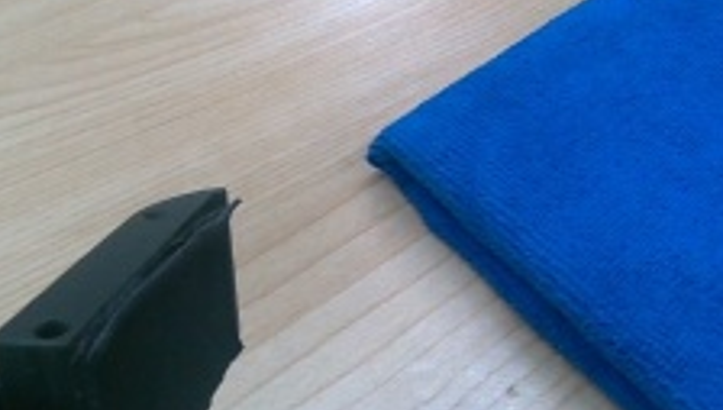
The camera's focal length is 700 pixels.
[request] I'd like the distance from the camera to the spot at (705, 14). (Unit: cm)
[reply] 19.2 cm.
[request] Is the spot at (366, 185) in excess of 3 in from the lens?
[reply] Yes.
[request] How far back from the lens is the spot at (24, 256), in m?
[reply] Roughly 0.188 m.
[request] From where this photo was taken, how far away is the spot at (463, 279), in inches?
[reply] Depth: 6.9 in.
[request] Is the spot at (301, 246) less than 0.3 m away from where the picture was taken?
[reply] Yes.
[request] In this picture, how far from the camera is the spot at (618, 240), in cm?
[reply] Approximately 15.5 cm.
